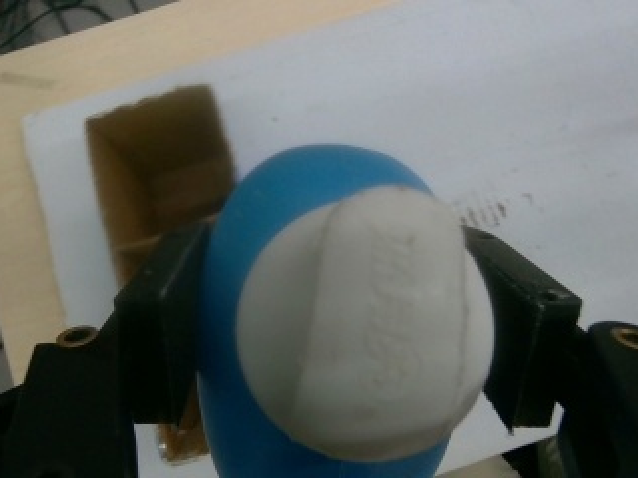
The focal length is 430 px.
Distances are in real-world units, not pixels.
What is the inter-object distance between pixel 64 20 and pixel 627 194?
1.259 m

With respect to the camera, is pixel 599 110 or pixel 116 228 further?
pixel 599 110

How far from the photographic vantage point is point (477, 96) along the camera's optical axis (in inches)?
19.59

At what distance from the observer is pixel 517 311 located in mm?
82

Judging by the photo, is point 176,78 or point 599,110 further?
point 599,110

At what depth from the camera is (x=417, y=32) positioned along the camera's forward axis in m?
0.501

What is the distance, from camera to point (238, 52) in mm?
483

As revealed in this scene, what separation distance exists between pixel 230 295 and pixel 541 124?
0.513 meters

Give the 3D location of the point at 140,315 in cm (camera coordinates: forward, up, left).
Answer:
(6.9, -1.3, 3.0)

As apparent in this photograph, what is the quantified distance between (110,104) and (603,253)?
1.848 ft

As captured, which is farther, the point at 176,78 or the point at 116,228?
the point at 176,78

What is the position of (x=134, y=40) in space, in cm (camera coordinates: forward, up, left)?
(48.3, 23.1, 21.5)

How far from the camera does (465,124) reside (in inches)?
19.40

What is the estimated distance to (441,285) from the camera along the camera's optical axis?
62mm

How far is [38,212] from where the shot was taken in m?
0.448

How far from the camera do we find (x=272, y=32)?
1.639 ft

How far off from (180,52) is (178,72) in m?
0.030
